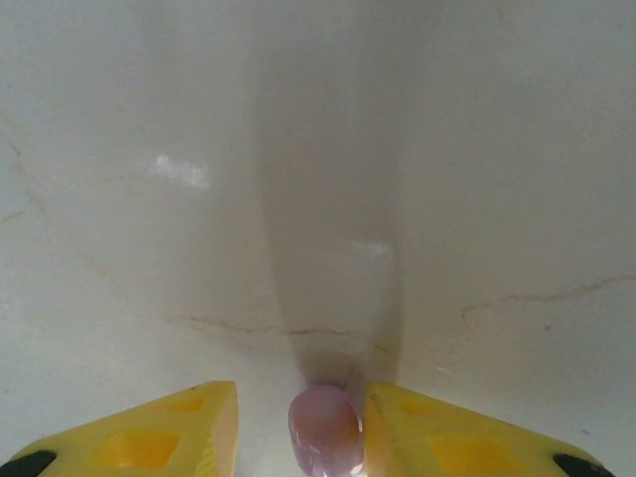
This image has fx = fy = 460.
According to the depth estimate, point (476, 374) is 9.2 cm from the camera.
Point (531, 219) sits 7.2 cm from the camera.
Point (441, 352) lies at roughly 9.0 cm from the camera.
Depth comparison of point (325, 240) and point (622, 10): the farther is point (325, 240).
